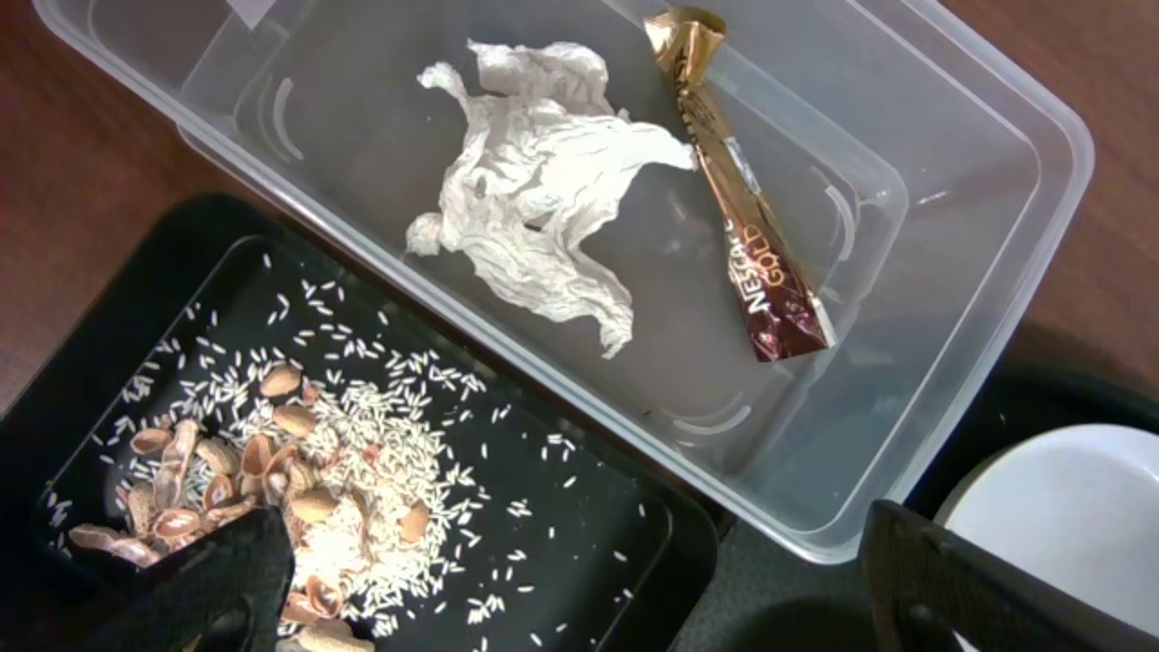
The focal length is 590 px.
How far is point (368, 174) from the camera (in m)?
0.278
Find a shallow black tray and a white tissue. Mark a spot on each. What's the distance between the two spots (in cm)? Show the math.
Shallow black tray: at (194, 274), depth: about 26.7 cm
White tissue: at (553, 156), depth: about 24.4 cm
Gap across the image: about 17.2 cm
Depth gap = 26.7 - 24.4 = 2.3 cm
Total distance = sqrt(gap across the image^2 + depth gap^2) = sqrt(17.2^2 + 2.3^2) = 17.4 cm
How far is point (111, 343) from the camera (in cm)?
25.6
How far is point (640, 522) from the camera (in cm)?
28.6
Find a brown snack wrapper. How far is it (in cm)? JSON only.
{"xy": [786, 319], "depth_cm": 27.1}
